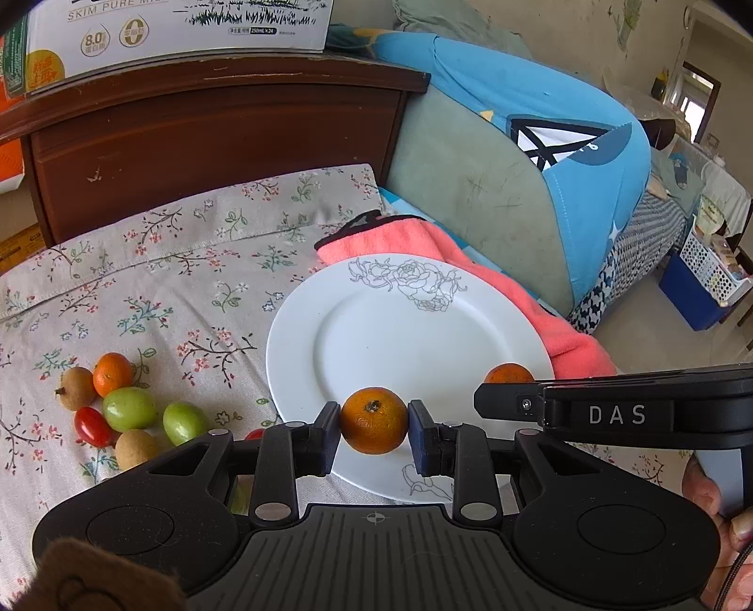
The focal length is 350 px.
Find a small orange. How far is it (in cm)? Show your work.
Location: (372, 416)
Endpoints: (374, 387), (374, 454)
Size in the image = 454 - 387 = 67 px
True size ~ 2.8 cm
Distance = focal length * true size / size in the image = 350 * 2.8 / 67 = 14.6 cm
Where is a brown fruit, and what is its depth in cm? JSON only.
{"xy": [137, 446], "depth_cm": 14.5}
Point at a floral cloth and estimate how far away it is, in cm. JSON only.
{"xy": [181, 287], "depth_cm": 26.0}
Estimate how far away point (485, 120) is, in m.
0.34
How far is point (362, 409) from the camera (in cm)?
14.0
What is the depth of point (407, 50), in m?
0.38
